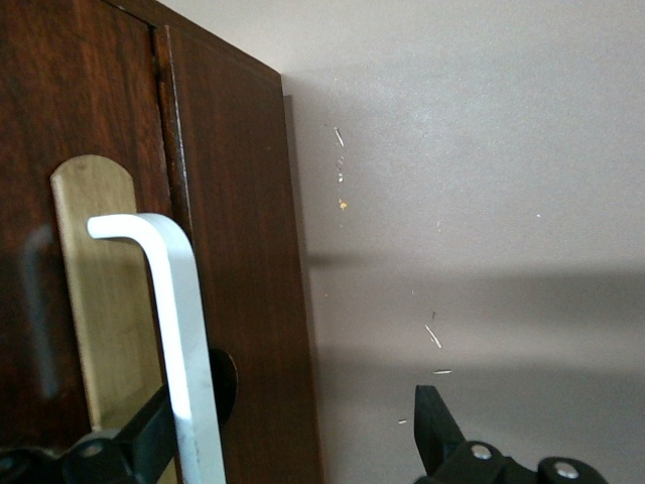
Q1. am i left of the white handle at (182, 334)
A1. nope

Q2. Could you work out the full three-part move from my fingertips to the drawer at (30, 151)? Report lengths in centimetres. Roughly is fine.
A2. To bring the fingertips to the drawer at (30, 151), the gripper must move 8 cm left, 9 cm up and 4 cm back.

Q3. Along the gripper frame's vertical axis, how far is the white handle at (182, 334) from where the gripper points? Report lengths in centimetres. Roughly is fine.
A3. To line the gripper up with the white handle at (182, 334) in its own frame, it must move 4 cm up.

